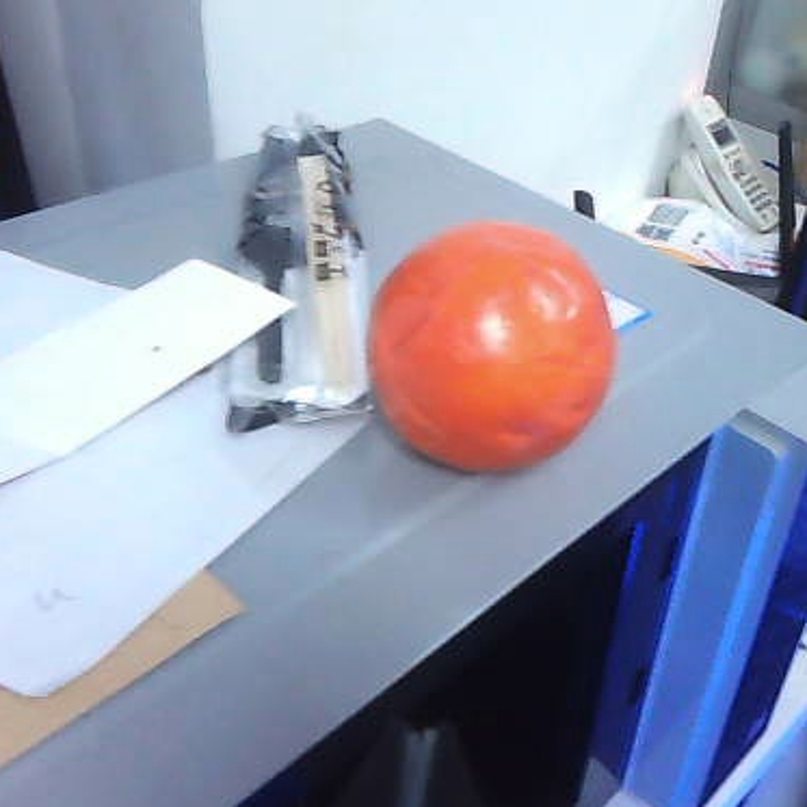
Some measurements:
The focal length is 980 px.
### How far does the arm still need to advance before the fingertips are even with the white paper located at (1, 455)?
About 17.4cm.

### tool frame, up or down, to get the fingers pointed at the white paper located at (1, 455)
Down.

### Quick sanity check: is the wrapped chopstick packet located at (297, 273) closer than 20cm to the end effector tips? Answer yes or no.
No.

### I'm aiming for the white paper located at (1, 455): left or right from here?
Left.

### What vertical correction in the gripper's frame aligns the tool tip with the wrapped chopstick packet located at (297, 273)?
Down: 8.0cm.

